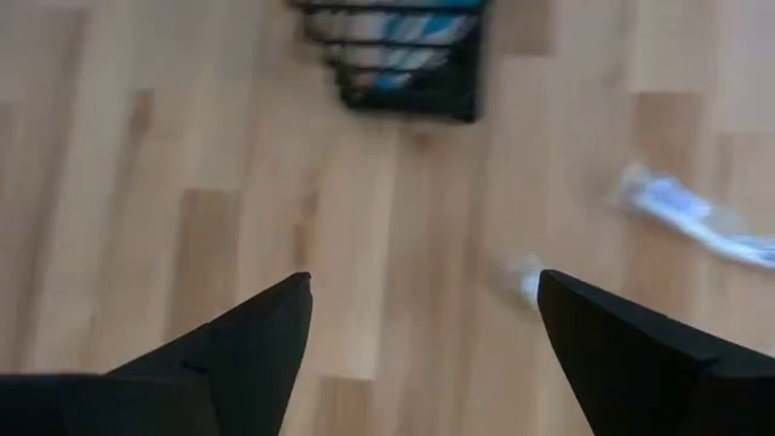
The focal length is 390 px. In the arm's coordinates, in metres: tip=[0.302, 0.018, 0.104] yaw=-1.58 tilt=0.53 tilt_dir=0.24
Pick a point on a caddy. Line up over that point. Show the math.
Caddy: at (406, 61)
Spot straight below the gripper: (443, 281)
Error right in the picture ≈ -0.018 m
Error up in the picture ≈ 0.126 m
Picture right, in the arm's axes = (cos(yaw), sin(yaw)) = (cos(-1.58), sin(-1.58)) = (-0.009, -1.000)
Picture up, in the arm's axes = (-sin(yaw), cos(yaw)) = (1.000, -0.009)
Move = error right · picture right + error up · picture up = -0.018 · (-0.009, -1.000) + 0.126 · (1.000, -0.009) = (0.126, 0.017) m
New position = tip + move = (0.302, 0.018) + (0.126, 0.017) = (0.428, 0.035) m
Length of the move = √(0.126² + 0.017²) = 0.127 m
Lined up to begin with (within 0.02 m)? 0.127 ≥ 0.02, so no
